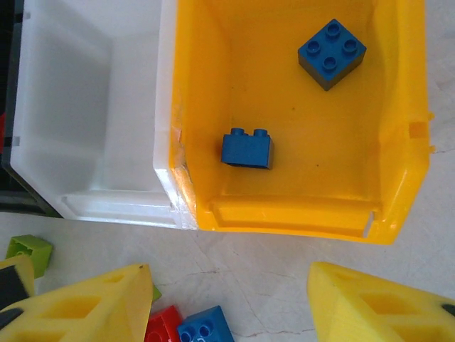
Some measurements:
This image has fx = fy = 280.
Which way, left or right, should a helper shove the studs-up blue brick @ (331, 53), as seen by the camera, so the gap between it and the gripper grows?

Right

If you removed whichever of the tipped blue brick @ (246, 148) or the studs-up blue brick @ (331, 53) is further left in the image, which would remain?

The studs-up blue brick

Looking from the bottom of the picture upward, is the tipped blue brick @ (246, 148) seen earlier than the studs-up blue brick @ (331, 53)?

Yes

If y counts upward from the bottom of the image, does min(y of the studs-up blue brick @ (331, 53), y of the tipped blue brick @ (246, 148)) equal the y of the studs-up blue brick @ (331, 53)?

No

